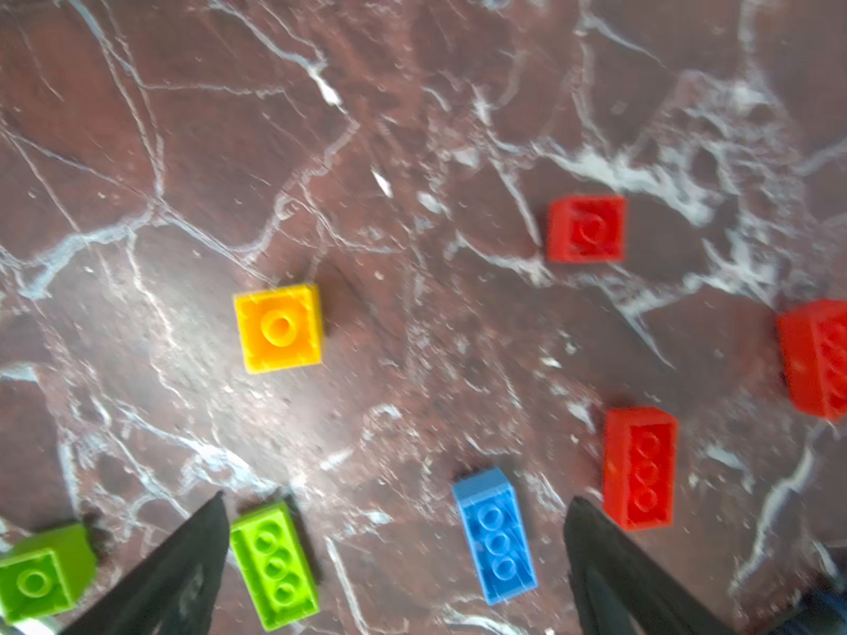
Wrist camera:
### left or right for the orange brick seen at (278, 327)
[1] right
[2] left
2

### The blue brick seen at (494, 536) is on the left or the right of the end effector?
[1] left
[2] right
2

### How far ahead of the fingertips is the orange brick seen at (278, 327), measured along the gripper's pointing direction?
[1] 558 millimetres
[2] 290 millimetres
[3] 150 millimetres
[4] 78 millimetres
4

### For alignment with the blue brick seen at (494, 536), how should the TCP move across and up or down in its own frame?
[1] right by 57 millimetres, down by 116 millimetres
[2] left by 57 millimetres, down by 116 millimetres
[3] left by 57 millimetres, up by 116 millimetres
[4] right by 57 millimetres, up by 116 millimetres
1

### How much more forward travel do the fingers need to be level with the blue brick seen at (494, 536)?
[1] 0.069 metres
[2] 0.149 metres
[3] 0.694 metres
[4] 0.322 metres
1

